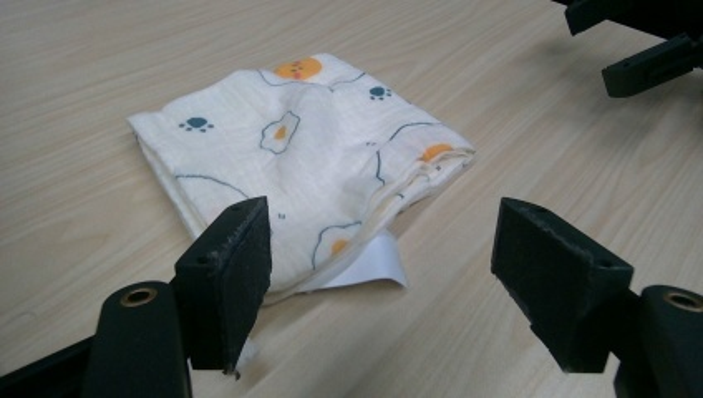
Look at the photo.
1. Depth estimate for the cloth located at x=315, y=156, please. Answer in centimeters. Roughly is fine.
19 centimeters.
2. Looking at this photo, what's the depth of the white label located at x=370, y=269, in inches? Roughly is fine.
6 inches.
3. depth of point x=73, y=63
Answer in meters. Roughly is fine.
0.26 meters.
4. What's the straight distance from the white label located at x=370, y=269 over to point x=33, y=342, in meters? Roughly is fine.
0.14 meters.
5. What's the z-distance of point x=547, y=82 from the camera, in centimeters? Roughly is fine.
28 centimeters.
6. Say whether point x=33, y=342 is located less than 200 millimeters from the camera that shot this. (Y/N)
Y.
